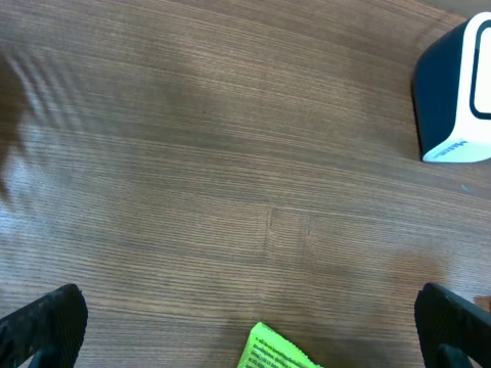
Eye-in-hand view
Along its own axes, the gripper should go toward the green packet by 0.6 inches right and 6.4 inches down.
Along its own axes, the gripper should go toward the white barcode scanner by 7.7 inches right and 1.2 inches up.
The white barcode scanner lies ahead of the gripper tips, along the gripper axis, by 9.1 inches.
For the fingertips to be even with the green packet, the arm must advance 4.2 inches.
